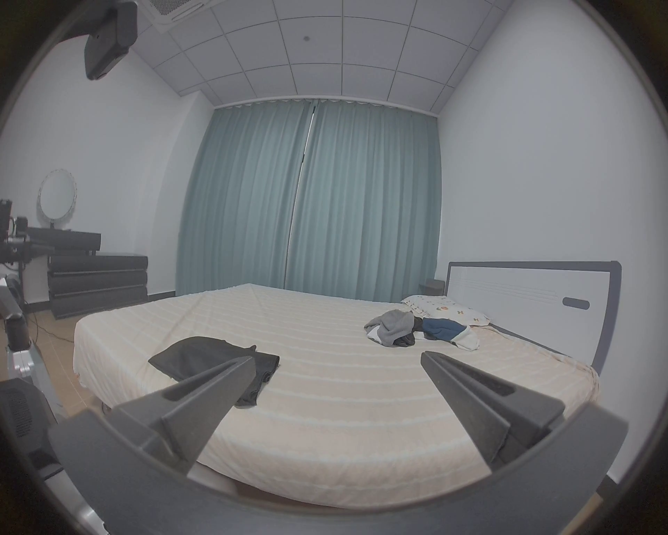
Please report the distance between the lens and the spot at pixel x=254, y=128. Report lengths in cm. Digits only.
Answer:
194.2
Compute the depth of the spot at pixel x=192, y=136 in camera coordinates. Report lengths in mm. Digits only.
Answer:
1761
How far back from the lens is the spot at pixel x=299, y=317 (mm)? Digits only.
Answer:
936
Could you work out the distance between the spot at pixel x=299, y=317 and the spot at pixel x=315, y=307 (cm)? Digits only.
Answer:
27.1
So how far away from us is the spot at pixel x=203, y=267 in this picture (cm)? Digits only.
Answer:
200.7
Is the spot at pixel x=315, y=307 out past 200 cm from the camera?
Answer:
No
